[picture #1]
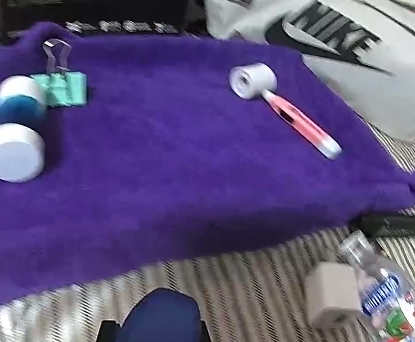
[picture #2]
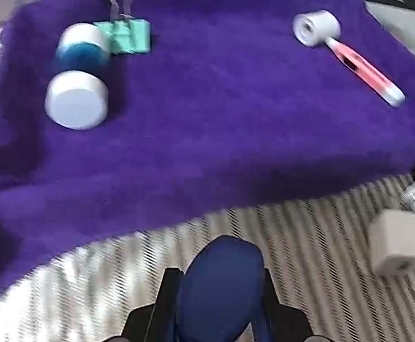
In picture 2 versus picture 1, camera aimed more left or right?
left
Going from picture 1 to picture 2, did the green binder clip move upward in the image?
yes
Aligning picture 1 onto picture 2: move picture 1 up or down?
up
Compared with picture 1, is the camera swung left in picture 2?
yes
